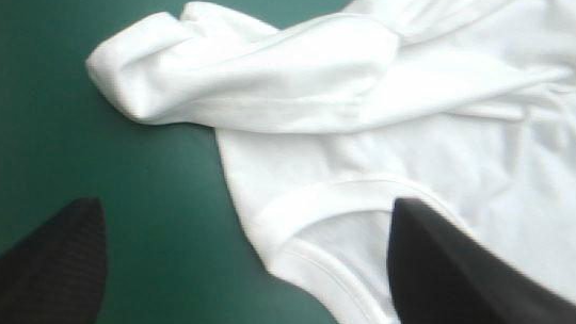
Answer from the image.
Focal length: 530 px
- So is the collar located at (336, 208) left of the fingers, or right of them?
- Pretty sure it's right.
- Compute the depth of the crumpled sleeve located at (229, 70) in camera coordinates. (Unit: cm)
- About 32 centimeters.
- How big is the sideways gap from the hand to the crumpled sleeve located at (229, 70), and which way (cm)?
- Just about 1 centimeter to the left.
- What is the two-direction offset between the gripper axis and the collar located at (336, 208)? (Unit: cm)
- It's 6 centimeters to the right and 11 centimeters down in the gripper's frame.
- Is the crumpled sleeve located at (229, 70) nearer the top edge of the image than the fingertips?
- Yes.
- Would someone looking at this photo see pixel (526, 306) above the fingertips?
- No.
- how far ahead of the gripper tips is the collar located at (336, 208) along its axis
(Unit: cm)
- Still 18 centimeters.
